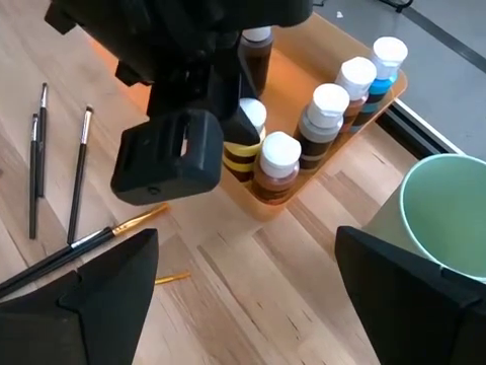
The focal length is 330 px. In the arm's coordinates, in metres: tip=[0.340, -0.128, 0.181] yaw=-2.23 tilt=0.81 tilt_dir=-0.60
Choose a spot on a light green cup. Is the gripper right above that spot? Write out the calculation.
Light green cup: at (464, 219)
Going straight down, the gripper lands at: (249, 302)
Error right in the picture ≈ 0.158 m
Error up in the picture ≈ 0.050 m
Picture right, in the arm's axes = (cos(yaw), sin(yaw)) = (cos(-2.23), sin(-2.23)) = (-0.612, -0.790)
Picture up, in the arm's axes = (-sin(yaw), cos(yaw)) = (0.790, -0.612)
Move = error right · picture right + error up · picture up = 0.158 · (-0.612, -0.790) + 0.050 · (0.790, -0.612) = (-0.057, -0.155) m
Target = tip + move = (0.340, -0.128) + (-0.057, -0.155) = (0.283, -0.283) m
Length of the move = √((-0.057)² + (-0.155)²) = 0.165 m
Lined up (within 0.02 m)? 0.165 ≥ 0.02, so no
